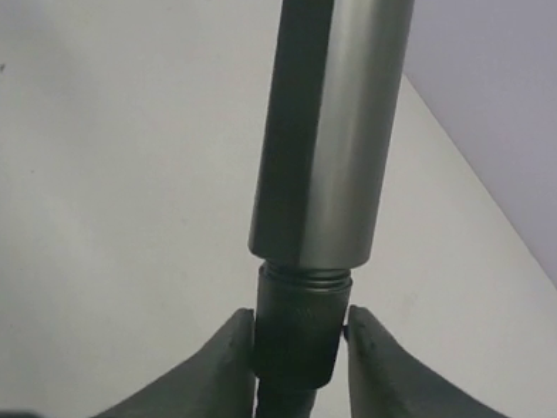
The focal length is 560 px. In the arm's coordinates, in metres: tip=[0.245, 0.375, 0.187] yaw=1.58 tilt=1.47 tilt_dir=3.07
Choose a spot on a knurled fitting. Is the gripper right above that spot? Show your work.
Knurled fitting: pixel (301, 323)
Spot straight below the gripper: (302, 318)
Error right in the picture ≈ -0.011 m
Error up in the picture ≈ -0.010 m
Picture right, in the arm's axes = (cos(yaw), sin(yaw)) = (cos(1.58), sin(1.58)) = (-0.009, 1.000)
Picture up, in the arm's axes = (-sin(yaw), cos(yaw)) = (-1.000, -0.009)
Move = error right * picture right + error up * picture up = -0.011 * (-0.009, 1.000) + (-0.010) * (-1.000, -0.009) = (0.010, -0.011) m
New position = tip + move = (0.245, 0.375) + (0.010, -0.011) = (0.255, 0.364) m
Length of the move = sqrt(0.010^2 + (-0.011)^2) = 0.015 m
Lined up (within 0.02 m)? 0.015 < 0.02, so yes
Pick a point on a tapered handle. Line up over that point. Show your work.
Tapered handle: pixel (341, 76)
Spot straight below the gripper: (302, 318)
Error right in the picture ≈ -0.028 m, ignoring height (the point only appears right of the landing spot because of the viewpoint)
Error up in the picture ≈ 0.031 m
Picture right, in the arm's axes = (cos(yaw), sin(yaw)) = (cos(1.58), sin(1.58)) = (-0.009, 1.000)
Picture up, in the arm's axes = (-sin(yaw), cos(yaw)) = (-1.000, -0.009)
Move = error right * picture right + error up * picture up = -0.028 * (-0.009, 1.000) + 0.031 * (-1.000, -0.009) = (-0.031, -0.028) m
New position = tip + move = (0.245, 0.375) + (-0.031, -0.028) = (0.214, 0.347) m
Length of the move = sqrt((-0.031)^2 + (-0.028)^2) = 0.042 m
Lined up already (within 0.02 m)? 0.042 >= 0.02, so no
